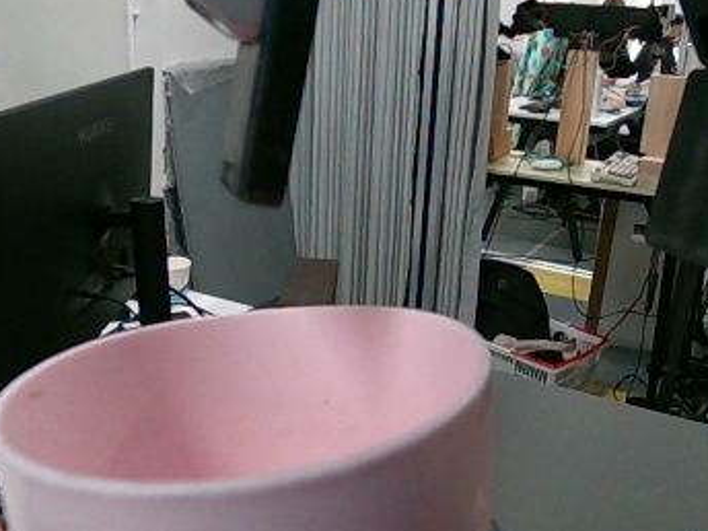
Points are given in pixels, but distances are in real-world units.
> Straight-line distance, point (509, 455) to point (437, 147)?
~47.1 centimeters
> Straight-line distance, point (213, 410) to point (151, 336)?
~1.6 centimeters
> Straight-line distance, point (587, 400) to point (91, 33)?
~179.6 centimeters
> How far is point (213, 410) from me, looking through this camera?
Depth: 13.7 centimeters.
> Of point (169, 484) and point (437, 147), which has the smaller depth?
Point (169, 484), it seems.
> Let me know whether point (509, 455) is farther from the camera than 200 centimeters. Write 1 for yes and 0 for no.
0
> Point (151, 336) — depth?
Approximately 13.5 centimeters.
